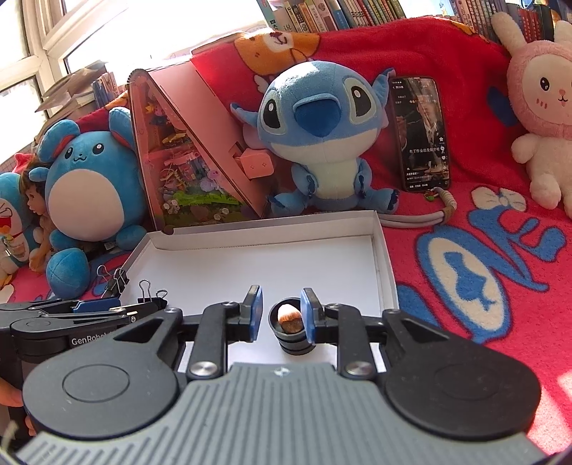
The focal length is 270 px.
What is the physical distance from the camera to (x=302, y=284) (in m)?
0.254

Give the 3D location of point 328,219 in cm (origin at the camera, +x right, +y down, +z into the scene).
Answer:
(4.8, -0.9, 28.2)

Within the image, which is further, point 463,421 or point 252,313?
point 252,313

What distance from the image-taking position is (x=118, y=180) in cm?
33.0

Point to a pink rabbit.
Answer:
(540, 107)

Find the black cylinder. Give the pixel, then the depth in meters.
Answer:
[290, 327], 0.178 meters

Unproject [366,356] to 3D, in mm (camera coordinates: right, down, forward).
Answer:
(22, 34, 62)

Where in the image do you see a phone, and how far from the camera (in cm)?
(422,132), 31.5 cm

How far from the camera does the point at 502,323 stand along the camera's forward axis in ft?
0.518

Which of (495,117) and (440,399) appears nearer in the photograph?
(440,399)

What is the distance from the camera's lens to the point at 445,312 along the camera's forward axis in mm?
188

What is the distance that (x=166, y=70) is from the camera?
0.857 ft

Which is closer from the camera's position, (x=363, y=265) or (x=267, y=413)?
(x=267, y=413)

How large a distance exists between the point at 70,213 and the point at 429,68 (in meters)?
0.569

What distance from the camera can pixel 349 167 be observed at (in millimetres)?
296

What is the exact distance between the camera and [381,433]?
0.035 meters

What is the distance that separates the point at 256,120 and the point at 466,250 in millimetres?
295

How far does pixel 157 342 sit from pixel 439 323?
8.18 inches

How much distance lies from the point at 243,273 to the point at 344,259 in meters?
0.107

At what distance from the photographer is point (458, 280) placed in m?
0.206
